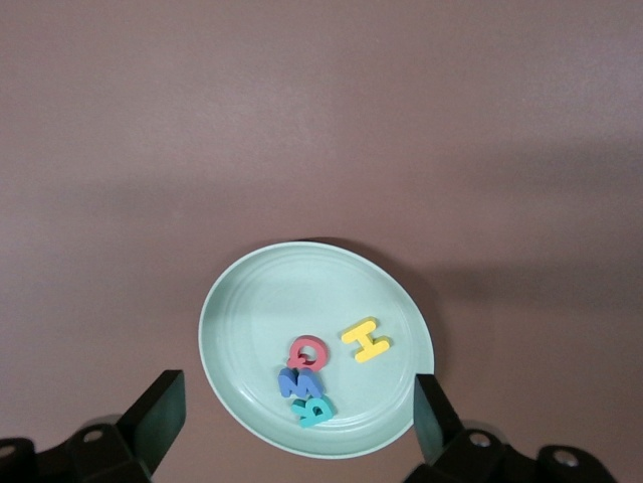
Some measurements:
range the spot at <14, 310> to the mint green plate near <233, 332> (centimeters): 25.1
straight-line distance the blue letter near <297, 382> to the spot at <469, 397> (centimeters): 14.8
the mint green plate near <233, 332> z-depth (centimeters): 35.4
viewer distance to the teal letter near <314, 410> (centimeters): 35.4
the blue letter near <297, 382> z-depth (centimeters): 34.0
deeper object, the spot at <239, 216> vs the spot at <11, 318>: spot at <11, 318>
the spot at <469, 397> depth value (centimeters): 33.0
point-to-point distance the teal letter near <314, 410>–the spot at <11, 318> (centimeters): 33.8
